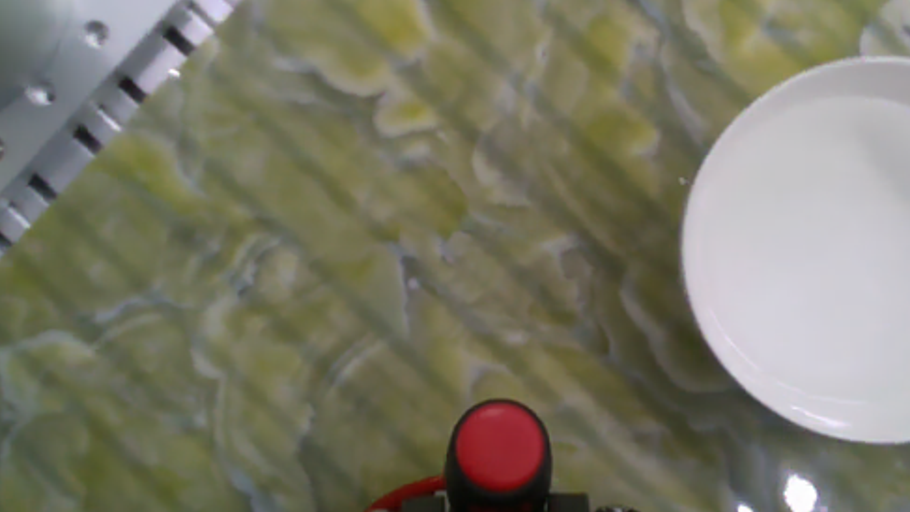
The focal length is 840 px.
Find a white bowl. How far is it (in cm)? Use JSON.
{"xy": [882, 234], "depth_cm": 45.6}
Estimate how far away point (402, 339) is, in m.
0.493
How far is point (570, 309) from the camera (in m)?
0.487
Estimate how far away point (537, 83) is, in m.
0.486
